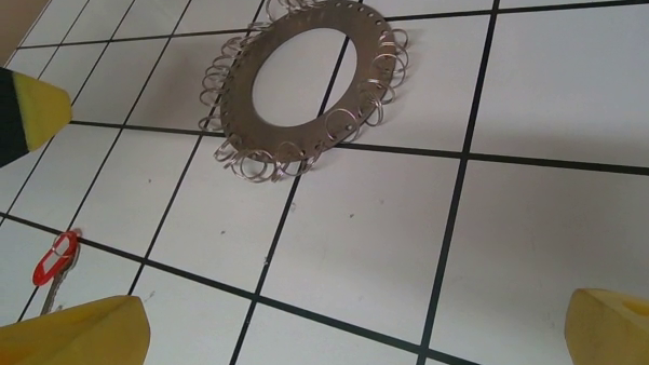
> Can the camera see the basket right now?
No
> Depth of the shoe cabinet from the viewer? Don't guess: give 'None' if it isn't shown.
None
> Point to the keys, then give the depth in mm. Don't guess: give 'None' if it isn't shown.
(54, 261), 327 mm
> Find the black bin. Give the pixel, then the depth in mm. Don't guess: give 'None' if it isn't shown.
None
